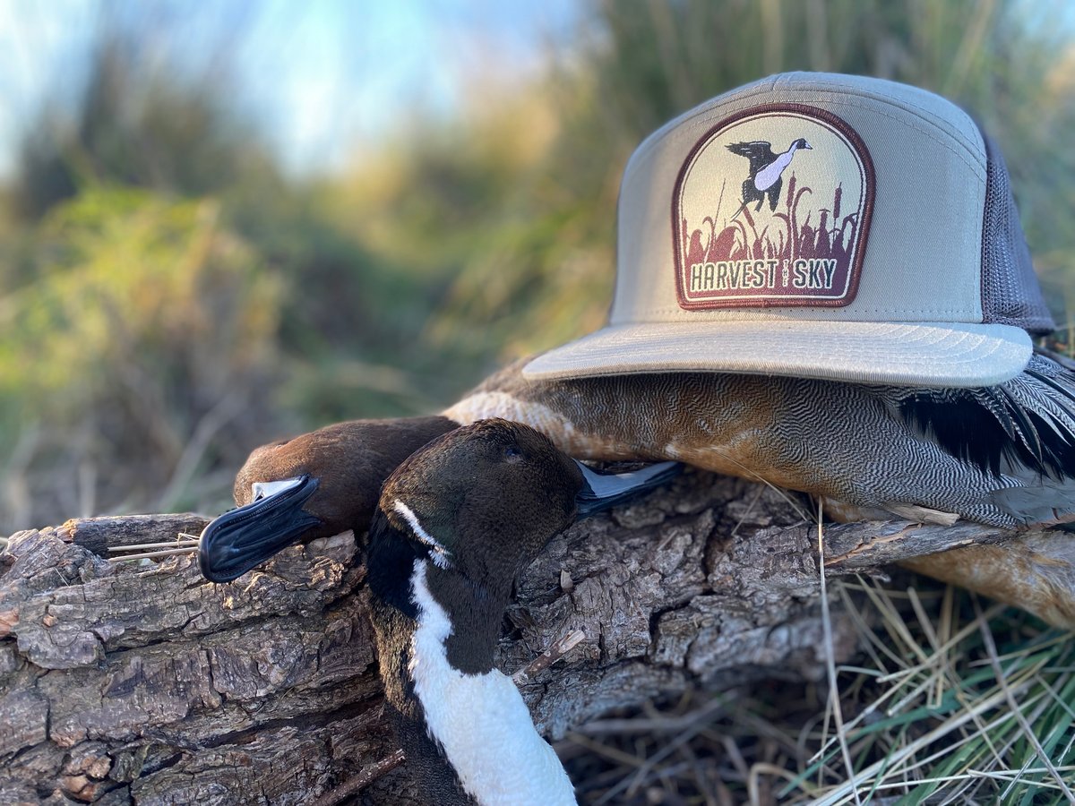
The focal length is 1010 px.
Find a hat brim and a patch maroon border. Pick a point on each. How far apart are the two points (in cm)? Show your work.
Hat brim: at (802, 350), depth ~ 37.5 cm
Patch maroon border: at (773, 213), depth ~ 40.5 cm
Difference across the image ~ 5.7 cm
Depth difference = 40.5 - 37.5 = 3.0 cm
Total distance = sqrt(difference across the image**2 + depth difference**2) = sqrt(5.7**2 + 3.0**2) = 6.4 cm
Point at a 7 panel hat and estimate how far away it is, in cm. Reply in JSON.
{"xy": [816, 245], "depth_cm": 40.0}
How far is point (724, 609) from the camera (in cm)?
44.9
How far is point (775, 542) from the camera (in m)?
0.44
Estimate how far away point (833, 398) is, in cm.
40.2
